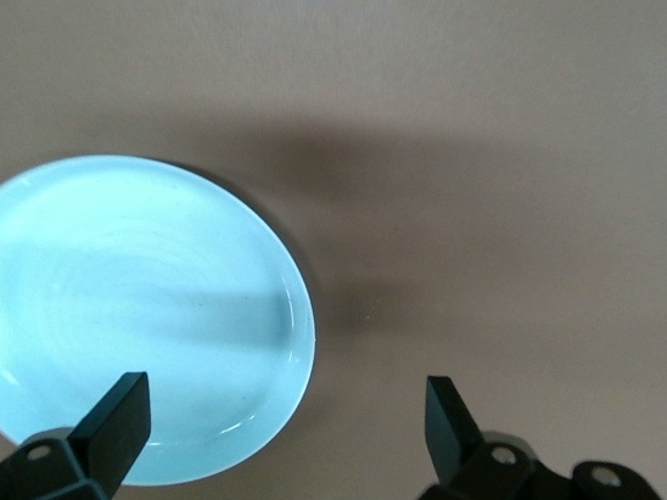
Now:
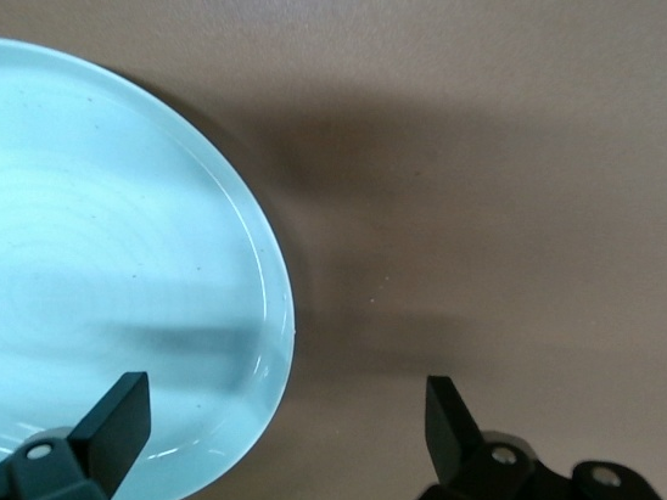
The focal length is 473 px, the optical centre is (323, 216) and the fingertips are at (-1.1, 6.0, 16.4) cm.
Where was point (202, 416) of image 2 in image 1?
[254, 396]
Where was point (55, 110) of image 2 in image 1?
[149, 194]
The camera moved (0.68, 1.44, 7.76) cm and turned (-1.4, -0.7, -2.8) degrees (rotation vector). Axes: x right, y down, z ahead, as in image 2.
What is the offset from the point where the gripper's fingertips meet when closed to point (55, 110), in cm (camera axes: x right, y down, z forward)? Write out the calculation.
In image 1: (149, 194)
Lens distortion: small
With the camera's turn undone = (149, 194) rotated by (1.4, 0.7, 2.8) degrees = (157, 174)
Shift in x = 157 - 55 = 102 px
Pixels from centre = 157 - 323 = -166 px
Depth = (focal length * move right - pixels from centre * move ahead) / shift = (473 * 0.68 - (-166) * 7.76) / 102 = (321.64 - (-1288.16)) / 102 = 1609.8 / 102 = 15.8 cm
Right of the camera: about -9.1 cm
Down from the camera: about -3.6 cm
Offset = (right, down, depth) - fingertips = (-9.1, -3.6, 15.8) - (-1.1, 6.0, 16.4) = (-8.0, -9.6, -0.6) cm
Between the fingers? no
